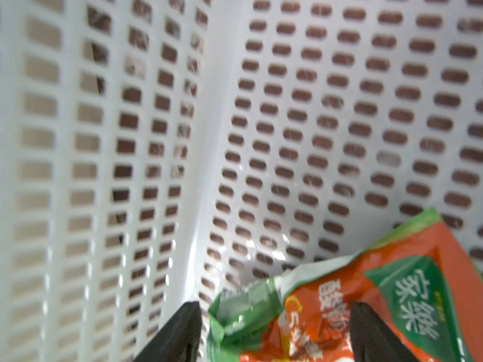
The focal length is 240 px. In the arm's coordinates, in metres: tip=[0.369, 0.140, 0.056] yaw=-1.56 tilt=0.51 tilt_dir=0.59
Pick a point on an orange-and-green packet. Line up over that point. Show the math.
Orange-and-green packet: at (280, 340)
Going straight down, the gripper lands at: (287, 290)
Gap right in the picture ~ -0.002 m
Gap up in the picture ~ -0.020 m
Picture right, in the arm's axes = (cos(yaw), sin(yaw)) = (cos(-1.56), sin(-1.56)) = (0.011, -1.000)
Picture up, in the arm's axes = (-sin(yaw), cos(yaw)) = (1.000, 0.011)
Move = gap right * picture right + gap up * picture up = -0.002 * (0.011, -1.000) + (-0.020) * (1.000, 0.011) = (-0.020, 0.002) m
Target = tip + move = (0.369, 0.140) + (-0.020, 0.002) = (0.349, 0.142) m
Distance to move = sqrt((-0.020)**2 + 0.002**2) = 0.02010 m
Lined up already (within 0.02 m)? 0.02010 >= 0.02, so no
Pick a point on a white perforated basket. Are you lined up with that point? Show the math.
White perforated basket: at (196, 132)
Going straight down, the gripper lands at: (287, 290)
Gap right in the picture ~ -0.051 m
Gap up in the picture ~ 0.074 m
Picture right, in the arm's axes = (cos(yaw), sin(yaw)) = (cos(-1.56), sin(-1.56)) = (0.011, -1.000)
Picture up, in the arm's axes = (-sin(yaw), cos(yaw)) = (1.000, 0.011)
Move = gap right * picture right + gap up * picture up = -0.051 * (0.011, -1.000) + 0.074 * (1.000, 0.011) = (0.073, 0.052) m
Target = tip + move = (0.369, 0.140) + (0.073, 0.052) = (0.442, 0.192) m
Distance to move = sqrt(0.073**2 + 0.052**2) = 0.090 m
Lined up (within 0.02 m)? 0.090 >= 0.02, so no
